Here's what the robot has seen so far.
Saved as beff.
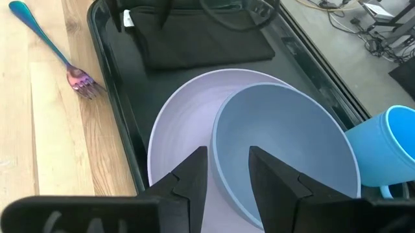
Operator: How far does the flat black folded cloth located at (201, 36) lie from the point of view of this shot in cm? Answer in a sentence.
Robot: The camera is 36.1 centimetres from the flat black folded cloth located at (201, 36).
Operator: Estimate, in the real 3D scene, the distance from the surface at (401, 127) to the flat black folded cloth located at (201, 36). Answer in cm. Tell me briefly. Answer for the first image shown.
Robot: Looks like 32.1 centimetres.
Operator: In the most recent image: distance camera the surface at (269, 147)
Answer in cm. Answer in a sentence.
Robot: I'd say 27.4 centimetres.
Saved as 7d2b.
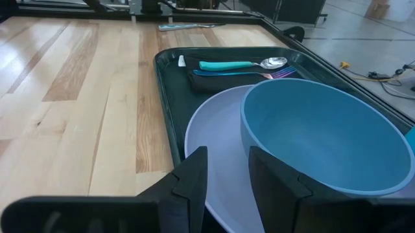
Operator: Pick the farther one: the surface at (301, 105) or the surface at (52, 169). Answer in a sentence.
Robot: The surface at (301, 105), it's more distant.
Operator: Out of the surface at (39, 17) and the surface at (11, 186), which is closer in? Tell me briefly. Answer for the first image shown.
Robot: The surface at (11, 186), by the look of it.
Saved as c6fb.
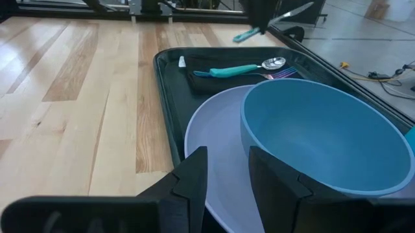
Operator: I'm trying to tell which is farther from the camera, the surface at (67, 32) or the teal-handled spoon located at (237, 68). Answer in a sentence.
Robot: That would be the surface at (67, 32).
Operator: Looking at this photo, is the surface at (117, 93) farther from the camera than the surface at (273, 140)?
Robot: yep
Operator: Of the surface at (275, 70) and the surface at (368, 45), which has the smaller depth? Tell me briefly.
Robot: the surface at (275, 70)
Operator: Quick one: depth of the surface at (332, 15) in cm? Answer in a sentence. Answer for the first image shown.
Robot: It's roughly 272.4 centimetres from the lens.
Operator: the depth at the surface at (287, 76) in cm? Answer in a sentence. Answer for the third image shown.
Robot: That's 44.0 centimetres.
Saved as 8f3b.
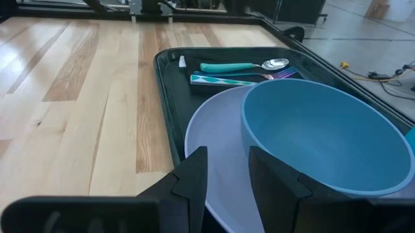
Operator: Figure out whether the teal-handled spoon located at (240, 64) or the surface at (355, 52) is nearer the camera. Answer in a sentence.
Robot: The nearer one is the teal-handled spoon located at (240, 64).
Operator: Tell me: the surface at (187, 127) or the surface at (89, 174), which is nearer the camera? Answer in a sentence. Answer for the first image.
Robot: The surface at (89, 174) is closer.
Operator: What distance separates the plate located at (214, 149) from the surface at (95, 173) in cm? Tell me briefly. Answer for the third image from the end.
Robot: 13.6 centimetres
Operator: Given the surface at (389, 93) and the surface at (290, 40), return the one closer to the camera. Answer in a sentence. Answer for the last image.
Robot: The surface at (290, 40) is the nearer one.
